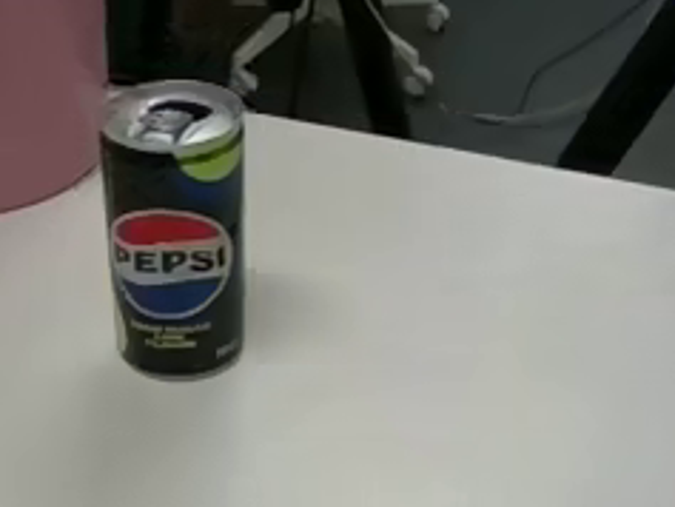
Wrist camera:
The camera's distance to the can comes out to 0.383 m.
The breadth of the can is about 0.047 m.
The maximum extent of the can is roughly 0.113 m.
